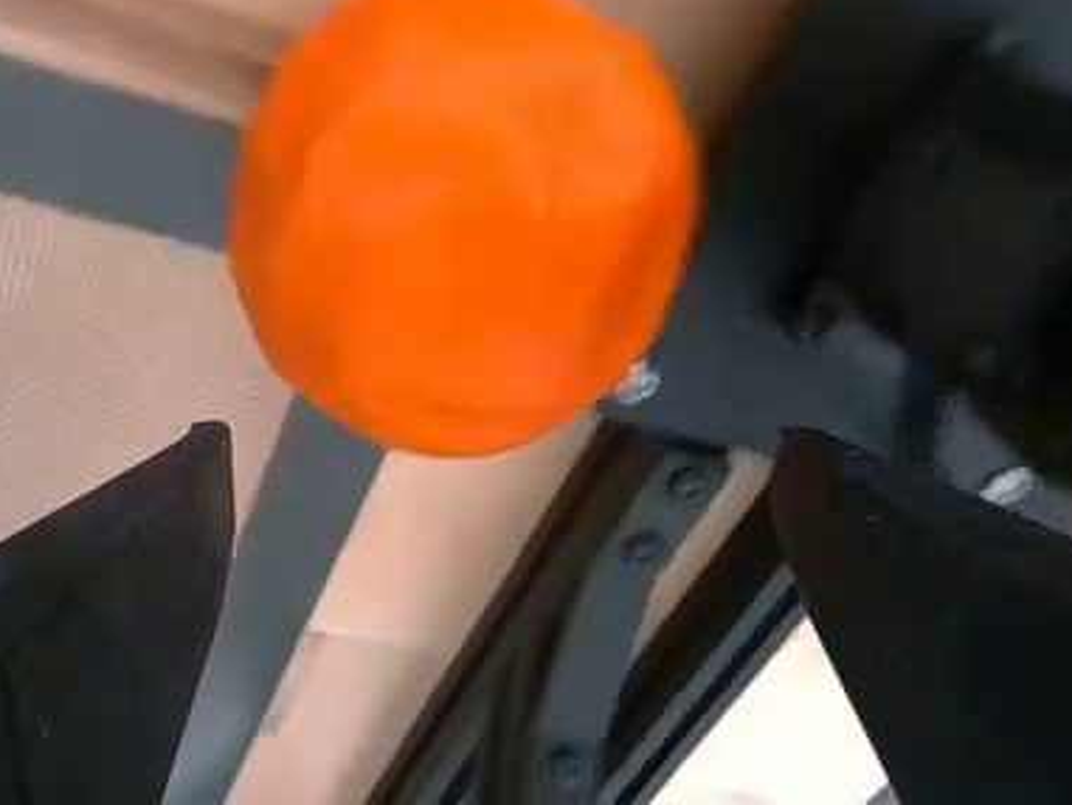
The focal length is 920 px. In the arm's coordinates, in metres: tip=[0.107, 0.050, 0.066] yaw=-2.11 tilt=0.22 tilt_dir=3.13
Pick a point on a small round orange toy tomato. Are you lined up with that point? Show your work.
Small round orange toy tomato: pixel (468, 201)
Spot straight below the gripper: (497, 370)
Gap right in the image: about -0.004 m
Gap up in the image: about 0.023 m
Image right, in the arm's axes = (cos(yaw), sin(yaw)) = (cos(-2.11), sin(-2.11)) = (-0.513, -0.858)
Image up, in the arm's axes = (-sin(yaw), cos(yaw)) = (0.858, -0.513)
Move = gap right * image right + gap up * image up = -0.004 * (-0.513, -0.858) + 0.023 * (0.858, -0.513) = (0.022, -0.008) m
Target = tip + move = (0.107, 0.050) + (0.022, -0.008) = (0.129, 0.042) m
Distance to move = sqrt(0.022^2 + (-0.008)^2) = 0.023 m
Lined up (within 0.02 m)? 0.023 >= 0.02, so no
